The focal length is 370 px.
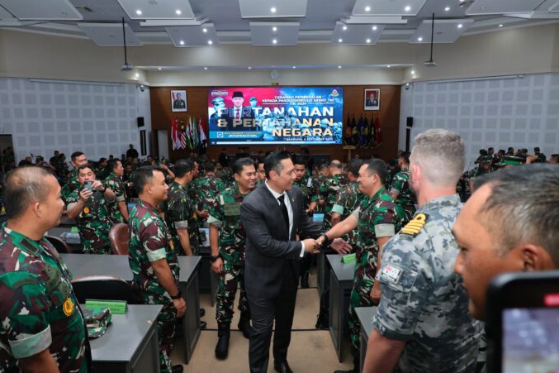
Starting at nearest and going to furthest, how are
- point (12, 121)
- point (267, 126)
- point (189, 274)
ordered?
point (189, 274) → point (12, 121) → point (267, 126)

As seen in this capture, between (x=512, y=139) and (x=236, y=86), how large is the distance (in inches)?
416

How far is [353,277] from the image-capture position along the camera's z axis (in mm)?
3318

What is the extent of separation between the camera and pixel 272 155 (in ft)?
9.27

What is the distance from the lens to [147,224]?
105 inches

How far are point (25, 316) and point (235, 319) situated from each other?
10.2ft

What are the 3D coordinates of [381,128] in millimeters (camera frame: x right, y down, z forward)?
(4465, -2540, 16332)

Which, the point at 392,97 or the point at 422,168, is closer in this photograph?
the point at 422,168

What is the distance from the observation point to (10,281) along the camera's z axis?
4.90 feet

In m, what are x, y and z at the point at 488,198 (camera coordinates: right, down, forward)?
(0.45, 0.03, 0.80)

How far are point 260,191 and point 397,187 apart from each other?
10.6 feet

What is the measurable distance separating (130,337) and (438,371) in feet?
5.55

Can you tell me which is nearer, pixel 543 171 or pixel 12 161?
pixel 543 171

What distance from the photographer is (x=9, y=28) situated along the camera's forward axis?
1156cm

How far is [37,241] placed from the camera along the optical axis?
1.68m

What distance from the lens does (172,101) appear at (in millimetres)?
16231

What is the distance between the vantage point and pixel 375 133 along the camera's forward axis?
53.0 feet

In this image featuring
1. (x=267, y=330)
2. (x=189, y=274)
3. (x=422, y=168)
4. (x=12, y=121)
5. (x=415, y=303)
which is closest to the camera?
(x=415, y=303)

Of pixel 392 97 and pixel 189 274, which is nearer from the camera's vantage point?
pixel 189 274

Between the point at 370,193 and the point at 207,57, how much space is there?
1258 centimetres

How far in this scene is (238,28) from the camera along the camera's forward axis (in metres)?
12.3

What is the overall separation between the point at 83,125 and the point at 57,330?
1381 cm

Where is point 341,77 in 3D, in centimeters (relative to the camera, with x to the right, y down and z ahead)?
(264, -466, 1589)
